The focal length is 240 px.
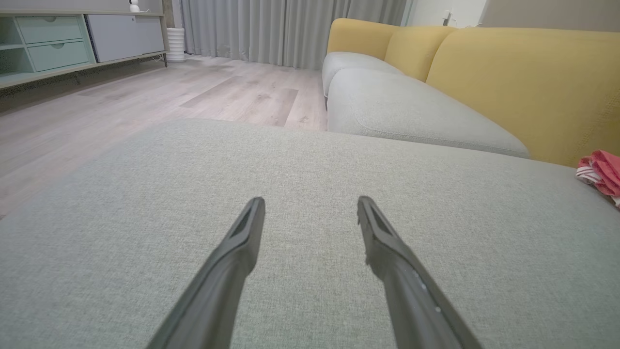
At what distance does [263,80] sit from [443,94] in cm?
195.1

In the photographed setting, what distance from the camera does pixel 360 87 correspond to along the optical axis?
3.196 feet

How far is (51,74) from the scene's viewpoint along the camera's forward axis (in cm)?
138.6

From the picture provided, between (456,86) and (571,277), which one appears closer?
(571,277)

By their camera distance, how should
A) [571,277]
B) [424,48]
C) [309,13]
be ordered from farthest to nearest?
[309,13], [424,48], [571,277]

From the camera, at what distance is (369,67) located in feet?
5.143

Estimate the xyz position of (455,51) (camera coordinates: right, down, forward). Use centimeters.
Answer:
(78.0, -71.8, 124.1)

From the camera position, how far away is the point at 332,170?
32.9 centimetres

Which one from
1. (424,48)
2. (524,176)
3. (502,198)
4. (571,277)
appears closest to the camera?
(571,277)

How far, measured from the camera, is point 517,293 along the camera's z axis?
204 millimetres

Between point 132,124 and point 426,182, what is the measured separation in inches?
59.38

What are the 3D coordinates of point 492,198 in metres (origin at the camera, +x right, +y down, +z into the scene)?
(0.244, 0.019, 0.310)

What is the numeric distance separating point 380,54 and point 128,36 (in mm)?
2380

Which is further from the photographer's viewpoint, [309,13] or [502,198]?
[309,13]

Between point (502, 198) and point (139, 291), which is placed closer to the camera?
point (139, 291)

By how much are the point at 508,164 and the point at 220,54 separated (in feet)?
12.993

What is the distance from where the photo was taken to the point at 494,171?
0.385m

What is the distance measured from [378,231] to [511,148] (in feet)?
2.660

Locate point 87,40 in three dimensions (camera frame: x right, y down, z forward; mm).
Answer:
(-1576, -1025, 1578)

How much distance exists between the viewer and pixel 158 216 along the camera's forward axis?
0.234 meters

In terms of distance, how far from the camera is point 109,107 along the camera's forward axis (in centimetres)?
142.4

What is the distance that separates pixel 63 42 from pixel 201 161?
6.634 ft

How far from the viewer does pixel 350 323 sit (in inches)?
6.91
